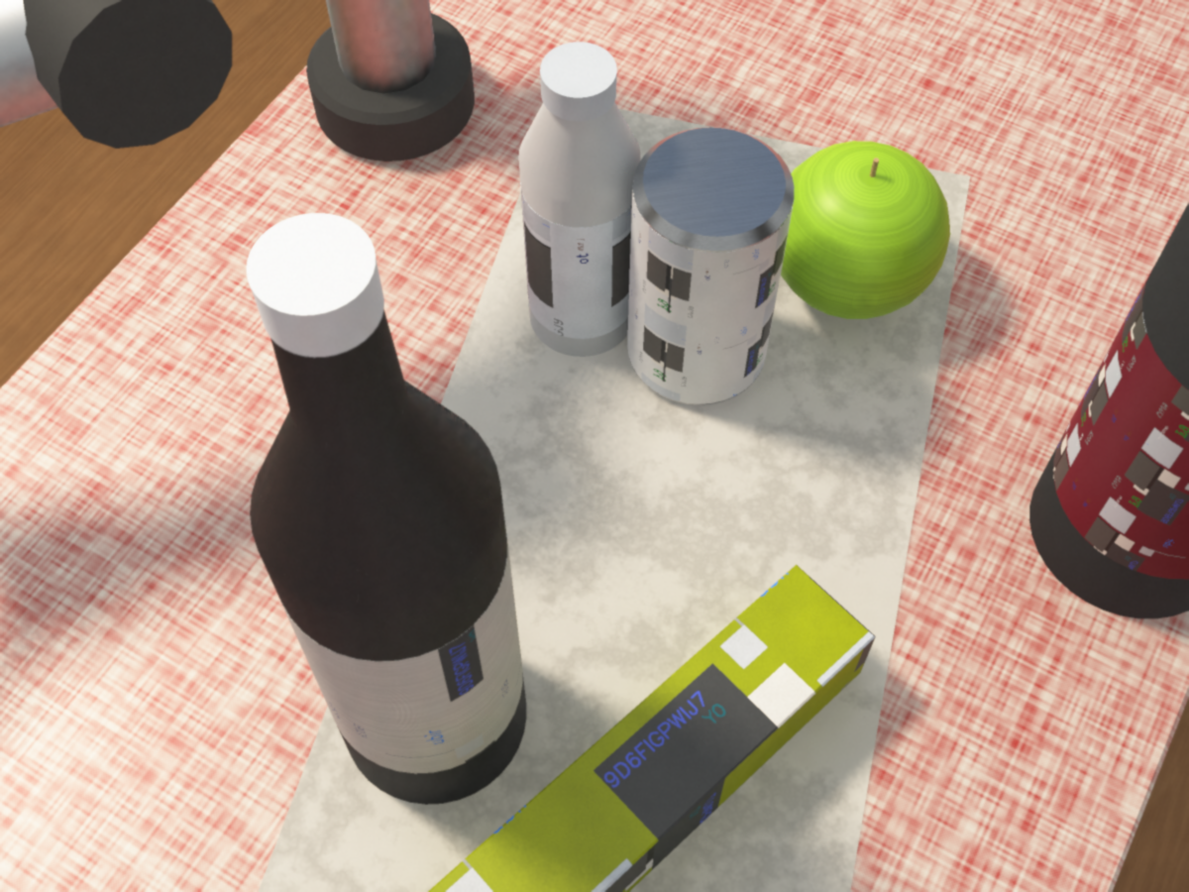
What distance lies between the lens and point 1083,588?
615 mm

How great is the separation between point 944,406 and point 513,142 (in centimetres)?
26.5

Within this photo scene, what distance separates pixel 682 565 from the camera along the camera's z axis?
0.629m

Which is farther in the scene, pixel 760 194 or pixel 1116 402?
pixel 760 194

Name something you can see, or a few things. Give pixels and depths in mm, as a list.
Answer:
- bottle (578,203): 590 mm

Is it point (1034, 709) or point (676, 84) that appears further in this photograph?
point (676, 84)

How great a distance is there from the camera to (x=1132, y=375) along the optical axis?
0.519 m

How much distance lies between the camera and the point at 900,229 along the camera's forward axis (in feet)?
2.088

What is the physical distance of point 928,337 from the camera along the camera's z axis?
691mm

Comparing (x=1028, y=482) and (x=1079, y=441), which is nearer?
(x=1079, y=441)

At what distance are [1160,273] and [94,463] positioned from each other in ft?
1.506

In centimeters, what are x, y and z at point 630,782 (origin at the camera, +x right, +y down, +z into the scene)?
(1.4, 12.6, 53.9)

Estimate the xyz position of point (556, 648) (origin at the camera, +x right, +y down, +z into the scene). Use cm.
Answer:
(-1.6, 8.6, 60.9)

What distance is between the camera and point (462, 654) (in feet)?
1.516

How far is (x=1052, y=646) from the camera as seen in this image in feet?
2.002

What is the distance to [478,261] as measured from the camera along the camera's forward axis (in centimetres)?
71.6

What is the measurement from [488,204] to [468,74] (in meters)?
0.069

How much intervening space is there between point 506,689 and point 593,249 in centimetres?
19.9
